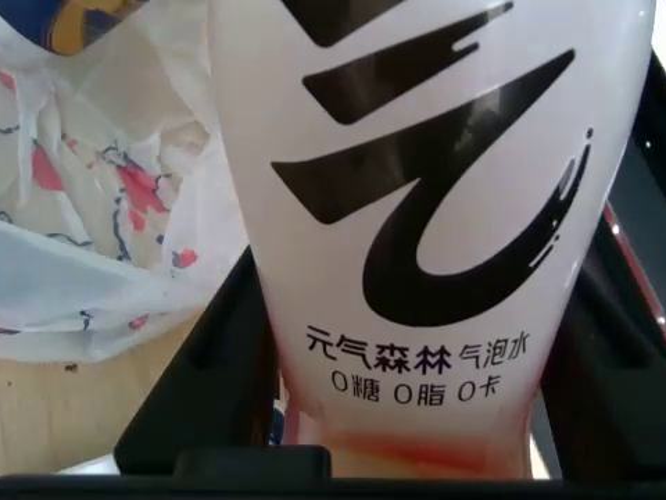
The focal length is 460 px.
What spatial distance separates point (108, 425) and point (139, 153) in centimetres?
19.5

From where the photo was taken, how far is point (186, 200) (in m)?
0.339

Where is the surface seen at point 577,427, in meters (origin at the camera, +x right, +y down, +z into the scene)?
(0.045, 0.032, 0.078)

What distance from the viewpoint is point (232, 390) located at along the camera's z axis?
7.6 centimetres

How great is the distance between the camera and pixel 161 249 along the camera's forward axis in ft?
1.039

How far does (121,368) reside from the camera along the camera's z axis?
0.247 m

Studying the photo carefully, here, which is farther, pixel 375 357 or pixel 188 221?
pixel 188 221

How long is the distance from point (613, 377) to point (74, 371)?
0.748 feet

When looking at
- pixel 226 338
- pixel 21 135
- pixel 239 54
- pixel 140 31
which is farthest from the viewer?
pixel 140 31

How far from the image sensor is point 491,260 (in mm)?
65

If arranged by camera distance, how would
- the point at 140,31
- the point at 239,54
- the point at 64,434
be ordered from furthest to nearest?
1. the point at 140,31
2. the point at 64,434
3. the point at 239,54

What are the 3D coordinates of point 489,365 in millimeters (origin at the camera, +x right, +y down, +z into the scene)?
(27, 20, 75)

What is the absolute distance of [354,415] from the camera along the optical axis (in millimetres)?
83

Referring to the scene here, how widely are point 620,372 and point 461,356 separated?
2.8 centimetres

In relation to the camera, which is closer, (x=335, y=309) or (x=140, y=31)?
(x=335, y=309)

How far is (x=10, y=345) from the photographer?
0.611ft

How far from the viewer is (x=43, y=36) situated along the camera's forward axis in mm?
251

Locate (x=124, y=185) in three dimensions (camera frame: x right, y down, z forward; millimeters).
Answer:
(-139, -43, 317)

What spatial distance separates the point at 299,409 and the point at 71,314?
0.493 ft

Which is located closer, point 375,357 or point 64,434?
point 375,357

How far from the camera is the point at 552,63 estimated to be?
52mm

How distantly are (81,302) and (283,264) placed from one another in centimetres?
16.6

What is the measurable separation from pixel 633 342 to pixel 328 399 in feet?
0.187
